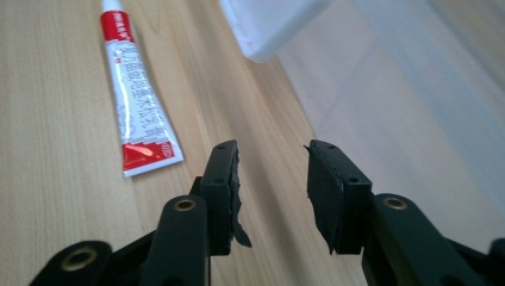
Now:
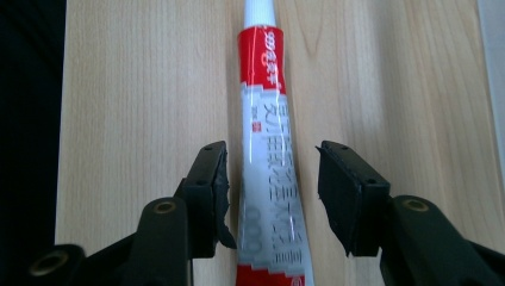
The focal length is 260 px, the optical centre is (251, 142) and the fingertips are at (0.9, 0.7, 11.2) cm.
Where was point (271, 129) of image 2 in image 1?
[127, 60]
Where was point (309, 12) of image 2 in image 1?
[150, 10]
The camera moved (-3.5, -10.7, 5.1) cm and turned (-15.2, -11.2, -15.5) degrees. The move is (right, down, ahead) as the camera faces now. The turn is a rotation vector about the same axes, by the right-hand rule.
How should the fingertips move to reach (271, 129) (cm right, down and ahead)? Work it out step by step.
In image 1: (127, 60)
Lens distortion: small
Corrected for the turn = (127, 60) rotated by (15.2, 11.2, 15.5) degrees = (209, -43)
Shift in y = -43 - 129 = -172 px
Pixels from centre = -43 - 142 = -185 px
Depth = (focal length * move down - pixels from centre * move ahead) / shift = (260 * (-10.7) - (-185) * 5.1) / (-172) = (-2782 - (-943.5)) / (-172) = -1838.5 / (-172) = 10.7 cm
Right of the camera = (x - centre x) * depth / focal length = (271 - 251) * 10.7 / 260 = 0.8 cm
Down from the camera = (y - centre y) * depth / focal length = (129 - 142) * 10.7 / 260 = -0.5 cm
Offset = (right, down, depth) - fingertips = (0.8, -0.5, 10.7) - (0.9, 0.7, 11.2) = (-0.1, -1.2, -0.5) cm
Would closing now pinch that exact spot? maybe
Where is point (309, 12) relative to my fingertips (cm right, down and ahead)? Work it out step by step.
In image 1: (150, 10)
Lens distortion: small
Corrected for the turn = (150, 10) rotated by (15.2, 11.2, 15.5) degrees = (244, -104)
Shift in y = -104 - 12 = -116 px
Pixels from centre = -104 - 142 = -246 px
Depth = (focal length * move down - pixels from centre * move ahead) / shift = (260 * (-10.7) - (-246) * 5.1) / (-116) = (-2782 - (-1254.6)) / (-116) = -1527.4 / (-116) = 13.2 cm
Right of the camera = (x - centre x) * depth / focal length = (309 - 251) * 13.2 / 260 = 2.9 cm
Down from the camera = (y - centre y) * depth / focal length = (12 - 142) * 13.2 / 260 = -6.6 cm
Offset = (right, down, depth) - fingertips = (2.9, -6.6, 13.2) - (0.9, 0.7, 11.2) = (2.0, -7.3, 2.0) cm
Would closing now pinch that exact spot? no
